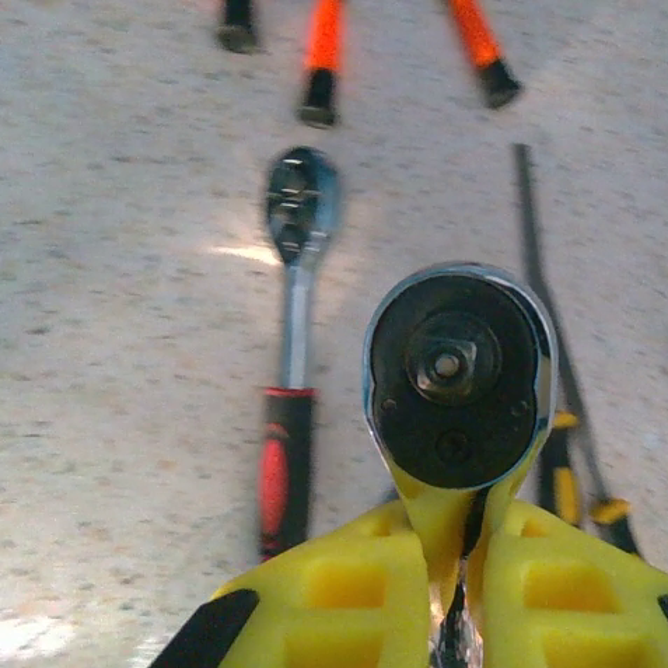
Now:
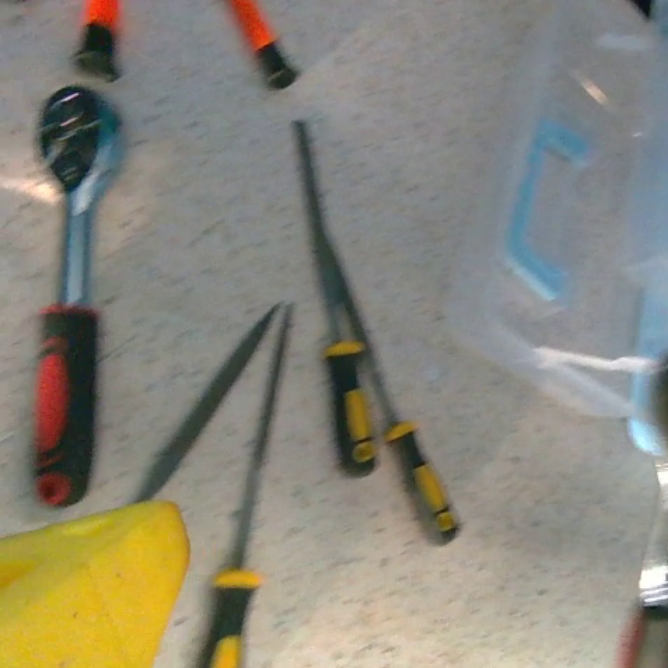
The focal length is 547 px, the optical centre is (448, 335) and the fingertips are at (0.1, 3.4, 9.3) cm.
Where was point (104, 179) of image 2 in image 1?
[321, 245]
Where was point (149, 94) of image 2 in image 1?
[366, 134]
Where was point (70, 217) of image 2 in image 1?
[292, 292]
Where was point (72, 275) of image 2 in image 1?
[293, 355]
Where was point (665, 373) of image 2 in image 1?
out of view
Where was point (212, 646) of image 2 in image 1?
out of view
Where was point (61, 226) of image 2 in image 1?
[283, 296]
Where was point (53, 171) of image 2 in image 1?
[277, 241]
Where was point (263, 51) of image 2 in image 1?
[486, 65]
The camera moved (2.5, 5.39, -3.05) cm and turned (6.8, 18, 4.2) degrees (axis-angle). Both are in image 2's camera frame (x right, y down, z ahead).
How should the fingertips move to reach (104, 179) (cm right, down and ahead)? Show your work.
Match in image 1: (321, 245)
Lens distortion: small
Corrected for the turn = (321, 245) rotated by (-6.8, -18, -4.2) degrees = (116, 321)
Parallax in y = 321 - 179 = 142 px
Pixels from centre = 321 - 335 = -14 px
Depth = (focal length * move down - pixels from centre * move ahead) / parallax = (547 * 5.39 - (-14) * (-3.05)) / 142 = (2948.33 - 42.7) / 142 = 2905.63 / 142 = 20.5 cm
Right of the camera ≈ -13.1 cm
Down from the camera ≈ -5.9 cm
Offset = (right, down, depth) - fingertips = (-13.1, -5.9, 20.5) - (0.1, 3.4, 9.3) = (-13.2, -9.3, 11.2) cm
If I closed now, would that point be between the fingertips? no
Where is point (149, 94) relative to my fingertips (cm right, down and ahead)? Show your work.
Match in image 1: (366, 134)
Lens distortion: small
Corrected for the turn = (366, 134) rotated by (-6.8, -18, -4.2) degrees = (168, 202)
Parallax in y = 202 - 94 = 108 px
Pixels from centre = 202 - 335 = -133 px
Depth = (focal length * move down - pixels from centre * move ahead) / parallax = (547 * 5.39 - (-133) * (-3.05)) / 108 = (2948.33 - 405.65) / 108 = 2542.68 / 108 = 23.5 cm
Right of the camera ≈ -13.0 cm
Down from the camera ≈ -10.5 cm
Offset = (right, down, depth) - fingertips = (-13.0, -10.5, 23.5) - (0.1, 3.4, 9.3) = (-13.1, -13.9, 14.2) cm
If I closed now, would that point be between the fingertips? no
